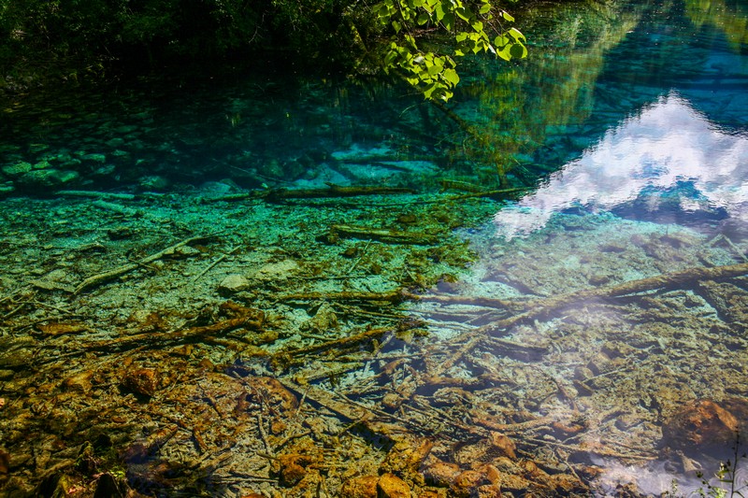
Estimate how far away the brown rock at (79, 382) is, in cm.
332.0
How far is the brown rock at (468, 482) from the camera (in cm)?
264.1
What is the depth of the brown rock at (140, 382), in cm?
328.3
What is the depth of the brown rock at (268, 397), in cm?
324.0
